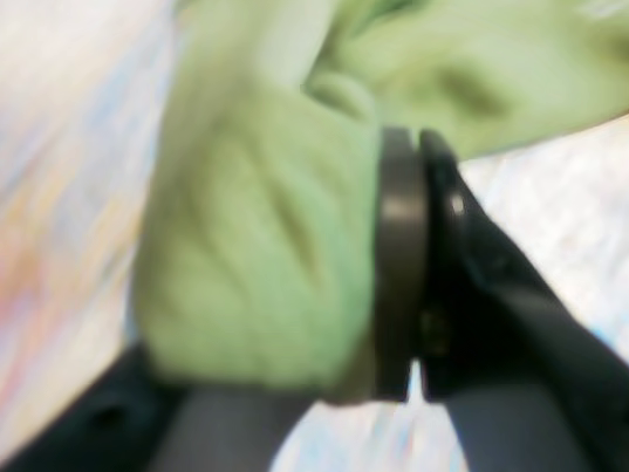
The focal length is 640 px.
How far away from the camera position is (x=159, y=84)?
441 millimetres

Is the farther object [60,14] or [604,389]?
[60,14]

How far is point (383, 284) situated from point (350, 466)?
0.276 meters

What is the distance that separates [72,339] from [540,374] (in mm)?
332

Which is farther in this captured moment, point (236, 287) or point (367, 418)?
point (367, 418)

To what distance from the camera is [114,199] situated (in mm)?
399

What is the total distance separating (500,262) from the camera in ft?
0.289

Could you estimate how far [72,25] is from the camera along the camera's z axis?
45.5cm

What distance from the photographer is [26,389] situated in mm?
348

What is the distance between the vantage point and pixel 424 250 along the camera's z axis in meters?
0.096

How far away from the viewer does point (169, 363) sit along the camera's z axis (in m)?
0.082

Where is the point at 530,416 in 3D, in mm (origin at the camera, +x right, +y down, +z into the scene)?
(25, 21, 73)

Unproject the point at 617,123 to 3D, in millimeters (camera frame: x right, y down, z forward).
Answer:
(238, -88, 474)

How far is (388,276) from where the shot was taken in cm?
9.6

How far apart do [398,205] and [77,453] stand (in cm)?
5.4

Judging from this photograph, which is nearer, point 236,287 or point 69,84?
point 236,287

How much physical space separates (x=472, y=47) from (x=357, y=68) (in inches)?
3.91

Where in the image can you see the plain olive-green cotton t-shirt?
[376, 115]
